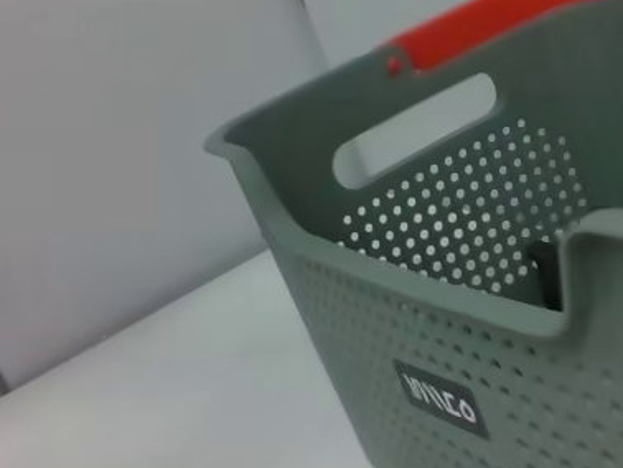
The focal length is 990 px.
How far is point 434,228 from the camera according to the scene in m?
0.556

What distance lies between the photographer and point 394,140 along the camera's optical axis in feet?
2.901

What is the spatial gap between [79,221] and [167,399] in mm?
216

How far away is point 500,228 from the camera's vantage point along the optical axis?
1.874 ft

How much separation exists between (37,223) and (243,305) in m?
0.186

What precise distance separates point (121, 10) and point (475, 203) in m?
0.406

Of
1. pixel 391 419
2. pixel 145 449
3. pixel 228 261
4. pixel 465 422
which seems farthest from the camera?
pixel 228 261

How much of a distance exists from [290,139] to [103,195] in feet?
1.277

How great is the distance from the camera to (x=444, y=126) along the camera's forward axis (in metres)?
0.829

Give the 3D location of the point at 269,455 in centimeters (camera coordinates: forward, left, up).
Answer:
(58.8, 2.4, -12.9)

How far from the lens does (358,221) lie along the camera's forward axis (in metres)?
0.537

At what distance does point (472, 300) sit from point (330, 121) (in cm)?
23.8

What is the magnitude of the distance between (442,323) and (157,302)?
598mm

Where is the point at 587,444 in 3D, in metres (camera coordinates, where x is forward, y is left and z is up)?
(0.291, -0.081, -0.062)

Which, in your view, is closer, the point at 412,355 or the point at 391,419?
the point at 412,355

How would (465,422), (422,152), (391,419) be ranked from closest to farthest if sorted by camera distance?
(465,422), (391,419), (422,152)

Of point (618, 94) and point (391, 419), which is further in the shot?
point (618, 94)

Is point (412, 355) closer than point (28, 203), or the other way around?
point (412, 355)

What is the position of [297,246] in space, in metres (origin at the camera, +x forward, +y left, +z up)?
(0.403, 0.006, -0.005)

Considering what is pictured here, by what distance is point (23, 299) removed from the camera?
85.4 cm

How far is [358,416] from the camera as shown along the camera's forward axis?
47.9 cm

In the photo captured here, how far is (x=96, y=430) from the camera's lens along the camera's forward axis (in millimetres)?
711

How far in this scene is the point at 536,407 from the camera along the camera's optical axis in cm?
30.5
